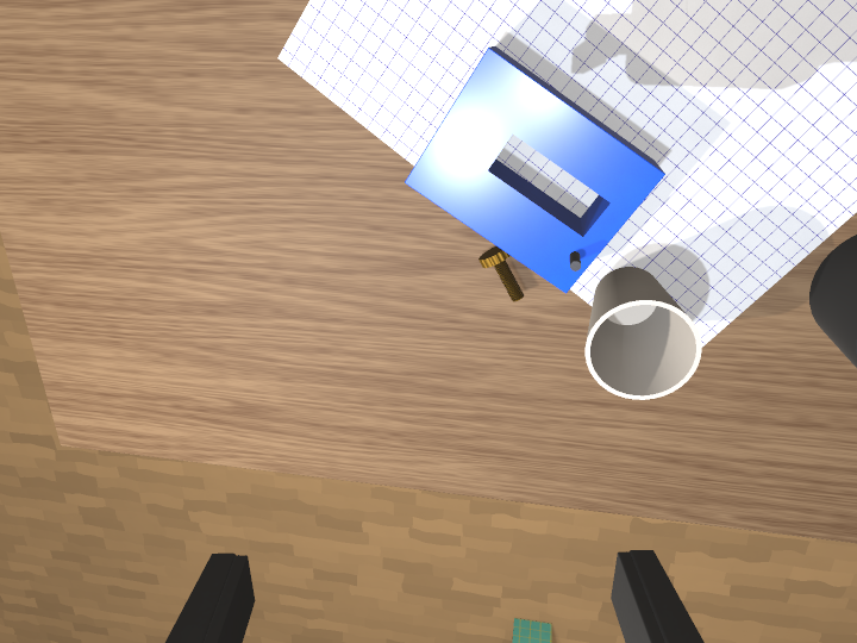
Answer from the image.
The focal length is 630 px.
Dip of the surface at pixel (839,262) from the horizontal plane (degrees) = 90
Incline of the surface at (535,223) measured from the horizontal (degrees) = 0
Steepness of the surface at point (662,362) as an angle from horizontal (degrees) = 83
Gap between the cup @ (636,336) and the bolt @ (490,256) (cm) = 4.9
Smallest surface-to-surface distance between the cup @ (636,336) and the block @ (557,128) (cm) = 1.9
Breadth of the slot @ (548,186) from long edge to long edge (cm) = 2.7
